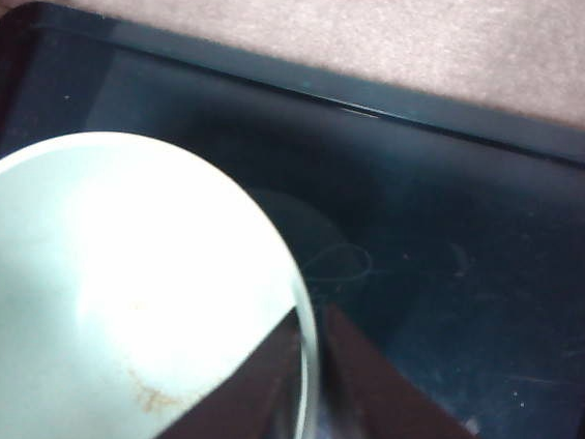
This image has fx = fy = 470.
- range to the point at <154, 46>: 181 mm
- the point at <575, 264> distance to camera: 142 mm
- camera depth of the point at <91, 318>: 156 mm
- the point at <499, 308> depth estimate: 147 mm
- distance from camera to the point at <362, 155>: 161 mm
